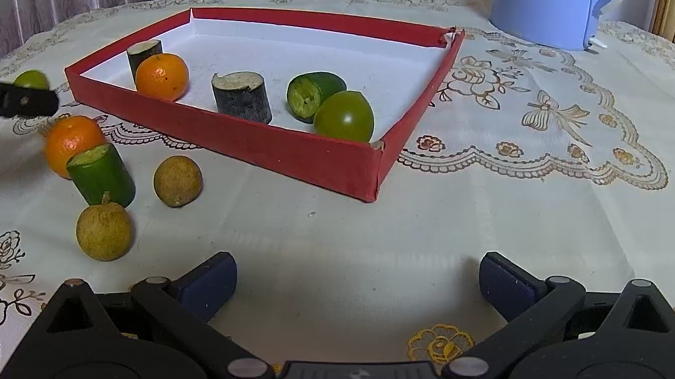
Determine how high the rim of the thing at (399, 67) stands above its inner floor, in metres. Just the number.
0.031
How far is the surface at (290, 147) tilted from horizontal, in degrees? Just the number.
83
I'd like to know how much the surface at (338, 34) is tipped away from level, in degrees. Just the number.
73
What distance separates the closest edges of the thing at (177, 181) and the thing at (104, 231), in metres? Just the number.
0.024
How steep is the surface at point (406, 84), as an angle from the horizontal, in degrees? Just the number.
3
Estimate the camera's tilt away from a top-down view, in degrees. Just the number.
49
